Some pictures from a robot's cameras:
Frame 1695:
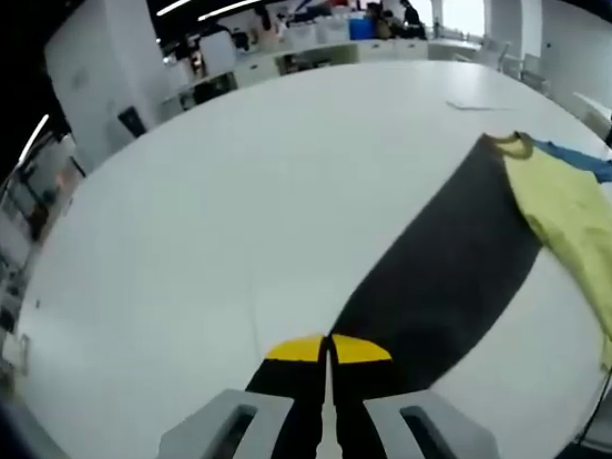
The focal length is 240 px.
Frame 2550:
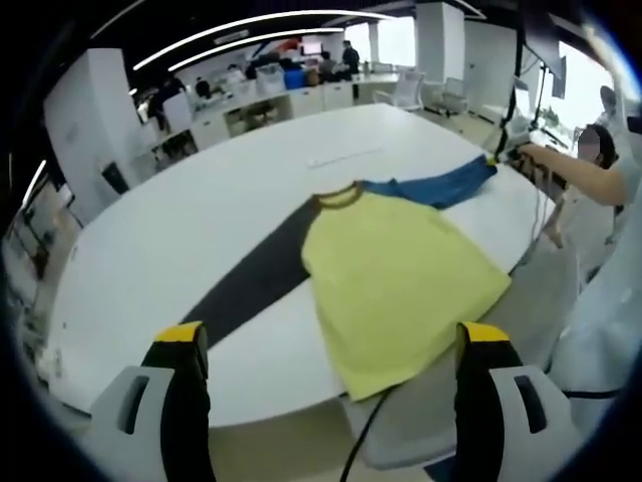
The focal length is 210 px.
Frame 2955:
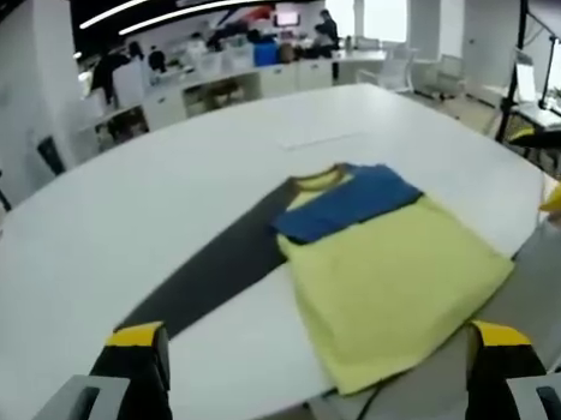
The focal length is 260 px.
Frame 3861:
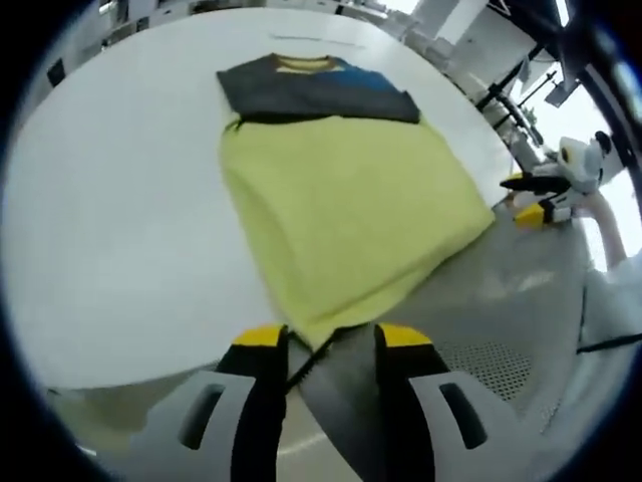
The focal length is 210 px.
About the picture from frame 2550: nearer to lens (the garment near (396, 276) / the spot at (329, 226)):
the garment near (396, 276)
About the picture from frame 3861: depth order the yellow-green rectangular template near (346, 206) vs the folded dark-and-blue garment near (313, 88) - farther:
the folded dark-and-blue garment
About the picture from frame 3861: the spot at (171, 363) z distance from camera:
11 centimeters
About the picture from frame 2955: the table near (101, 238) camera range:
52 centimeters
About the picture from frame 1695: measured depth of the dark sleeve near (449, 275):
17 centimeters
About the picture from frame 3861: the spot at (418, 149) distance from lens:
28 centimeters
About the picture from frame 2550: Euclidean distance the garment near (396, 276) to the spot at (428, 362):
16 centimeters
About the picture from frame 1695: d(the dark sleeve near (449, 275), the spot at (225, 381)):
21 centimeters
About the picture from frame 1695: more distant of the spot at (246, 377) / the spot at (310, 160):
the spot at (310, 160)
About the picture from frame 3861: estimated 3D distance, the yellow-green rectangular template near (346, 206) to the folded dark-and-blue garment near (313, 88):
21 centimeters
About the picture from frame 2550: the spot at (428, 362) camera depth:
25 centimeters
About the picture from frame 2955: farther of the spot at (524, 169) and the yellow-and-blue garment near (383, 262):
the spot at (524, 169)
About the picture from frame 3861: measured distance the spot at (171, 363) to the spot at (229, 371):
10 centimeters
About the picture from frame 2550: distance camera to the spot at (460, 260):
36 centimeters
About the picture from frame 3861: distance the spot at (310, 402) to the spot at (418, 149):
33 centimeters
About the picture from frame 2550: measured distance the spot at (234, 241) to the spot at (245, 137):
75 centimeters
